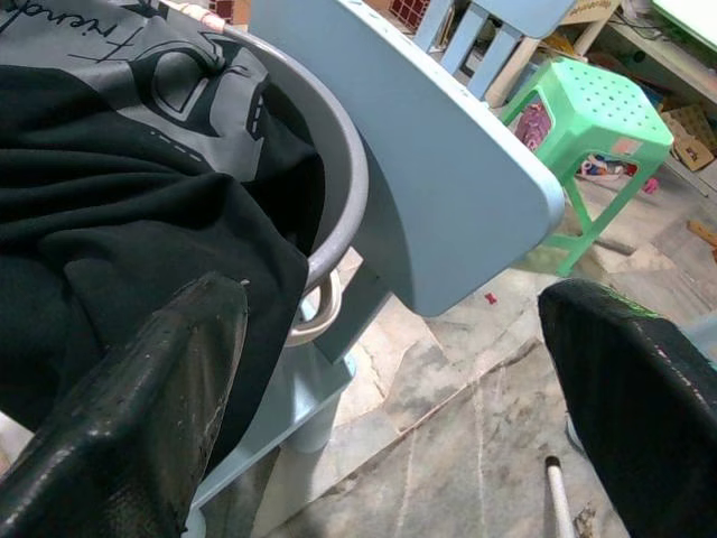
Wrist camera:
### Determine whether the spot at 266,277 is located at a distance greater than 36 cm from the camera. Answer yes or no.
No.

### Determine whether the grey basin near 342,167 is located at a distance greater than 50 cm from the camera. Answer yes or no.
No.

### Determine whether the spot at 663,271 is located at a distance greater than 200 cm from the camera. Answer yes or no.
No.

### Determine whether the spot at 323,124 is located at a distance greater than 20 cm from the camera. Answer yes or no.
Yes.

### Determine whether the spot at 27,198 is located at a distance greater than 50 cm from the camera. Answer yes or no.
No.

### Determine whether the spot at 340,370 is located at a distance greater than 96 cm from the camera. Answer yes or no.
No.

